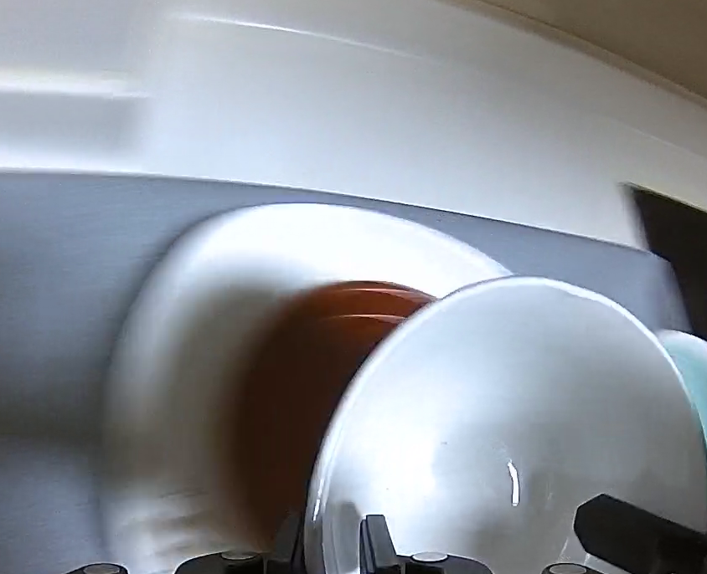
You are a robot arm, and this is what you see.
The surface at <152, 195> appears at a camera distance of 12 in.
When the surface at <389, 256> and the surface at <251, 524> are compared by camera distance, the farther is the surface at <389, 256>.
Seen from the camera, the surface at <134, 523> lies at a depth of 9 in.
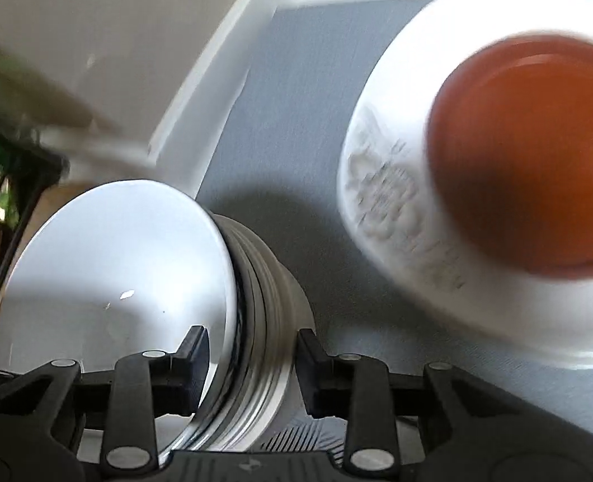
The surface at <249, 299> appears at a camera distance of 5 in.
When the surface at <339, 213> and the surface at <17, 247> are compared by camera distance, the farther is the surface at <17, 247>.
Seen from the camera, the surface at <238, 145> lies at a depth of 13 in.
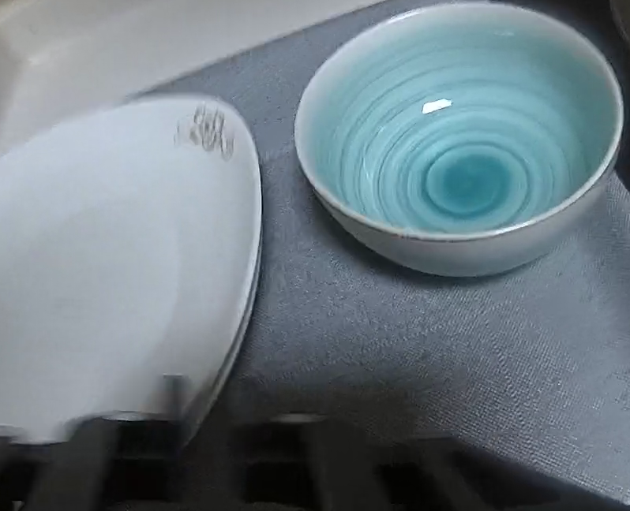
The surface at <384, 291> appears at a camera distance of 9 in.
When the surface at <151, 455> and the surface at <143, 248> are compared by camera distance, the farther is the surface at <143, 248>.
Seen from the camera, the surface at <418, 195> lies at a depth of 9 in.
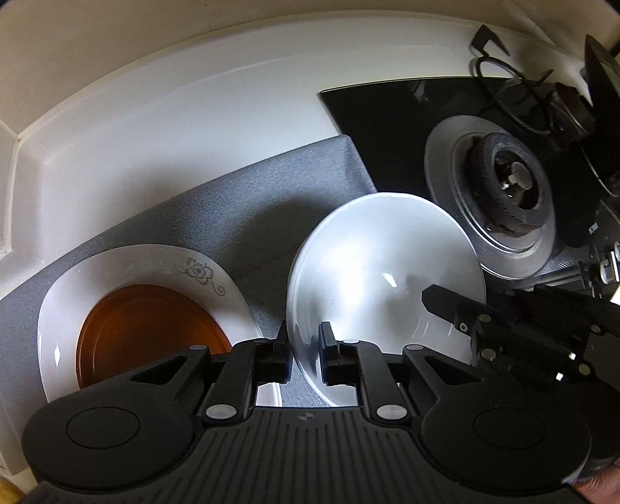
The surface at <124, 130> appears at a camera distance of 10 in.
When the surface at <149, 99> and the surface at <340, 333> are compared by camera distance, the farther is the surface at <149, 99>.
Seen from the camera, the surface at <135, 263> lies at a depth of 7 in.
